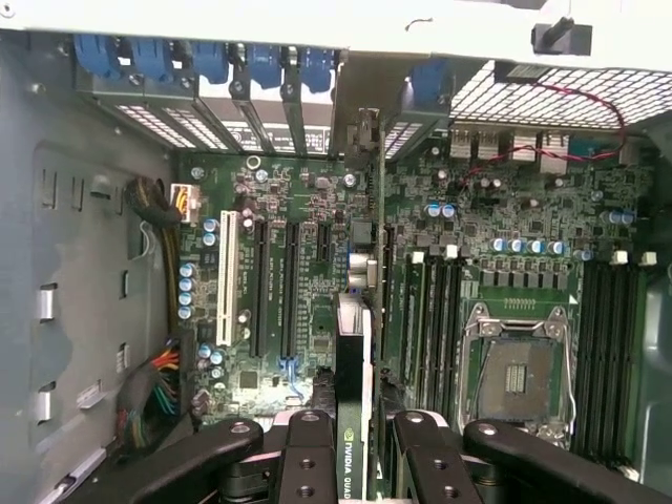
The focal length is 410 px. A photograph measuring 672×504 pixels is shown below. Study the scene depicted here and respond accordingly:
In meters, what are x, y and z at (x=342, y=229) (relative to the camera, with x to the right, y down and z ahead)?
(0.005, -0.018, 0.276)

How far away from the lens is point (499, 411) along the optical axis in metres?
0.28

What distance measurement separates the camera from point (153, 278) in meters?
0.25

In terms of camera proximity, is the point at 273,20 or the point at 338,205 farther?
the point at 338,205

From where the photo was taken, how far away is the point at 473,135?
26.4 centimetres

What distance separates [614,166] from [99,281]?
0.32m

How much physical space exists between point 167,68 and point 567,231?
0.860 ft

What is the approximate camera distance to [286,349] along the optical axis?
0.27 metres

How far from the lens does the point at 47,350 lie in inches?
6.09

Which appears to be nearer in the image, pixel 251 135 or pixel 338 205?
pixel 251 135

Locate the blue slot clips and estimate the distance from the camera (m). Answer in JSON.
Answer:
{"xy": [261, 67], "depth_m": 0.152}

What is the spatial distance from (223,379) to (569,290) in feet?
0.80

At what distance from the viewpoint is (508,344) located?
0.924 feet

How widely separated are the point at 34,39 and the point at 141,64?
33 mm

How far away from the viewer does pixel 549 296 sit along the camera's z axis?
0.927 feet

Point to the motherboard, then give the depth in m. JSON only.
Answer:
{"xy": [503, 222], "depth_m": 0.279}

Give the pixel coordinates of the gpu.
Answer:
[354,347]

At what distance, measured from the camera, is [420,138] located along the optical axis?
20.8 centimetres

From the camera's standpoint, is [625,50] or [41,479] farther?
[41,479]

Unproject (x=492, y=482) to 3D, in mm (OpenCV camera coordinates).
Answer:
(36, 52, 94)
